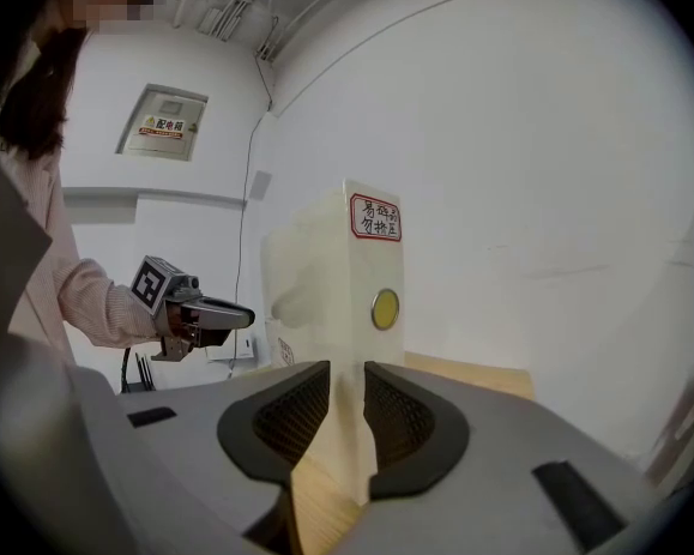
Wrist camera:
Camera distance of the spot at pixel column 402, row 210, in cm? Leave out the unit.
49.3
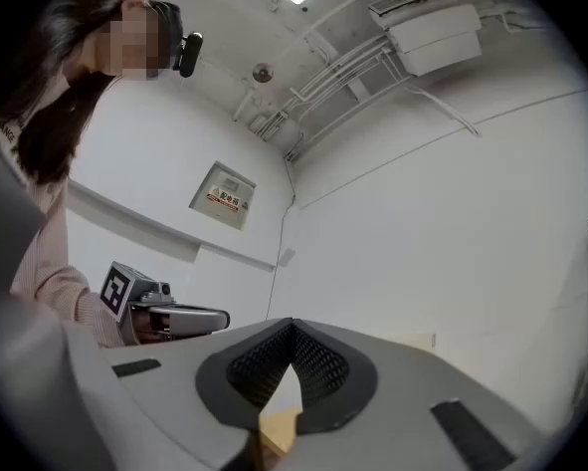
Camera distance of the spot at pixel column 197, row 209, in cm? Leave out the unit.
100.9
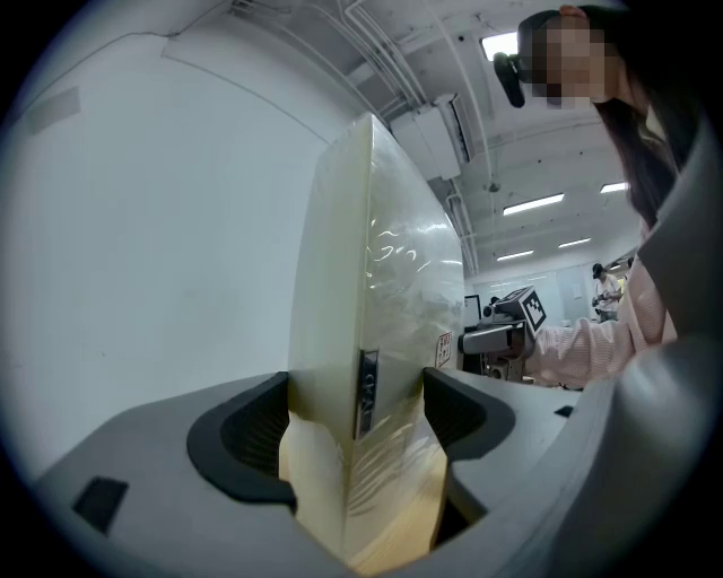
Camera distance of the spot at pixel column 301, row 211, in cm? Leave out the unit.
63.8
